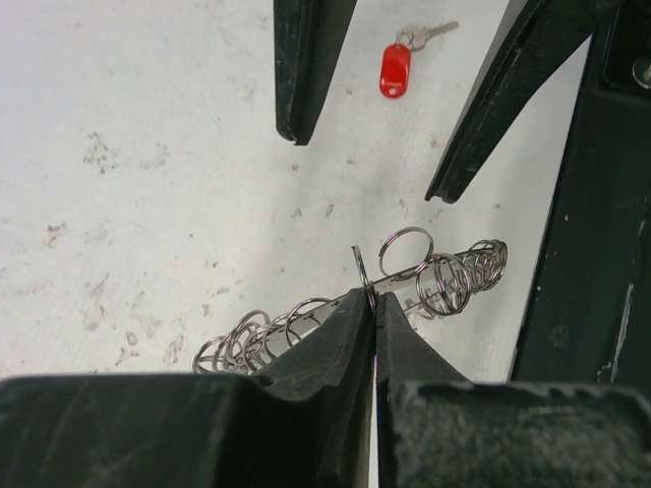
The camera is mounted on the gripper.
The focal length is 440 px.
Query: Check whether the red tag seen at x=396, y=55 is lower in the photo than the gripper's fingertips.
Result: no
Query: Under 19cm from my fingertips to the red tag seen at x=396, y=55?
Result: no
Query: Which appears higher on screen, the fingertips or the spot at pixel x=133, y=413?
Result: the fingertips
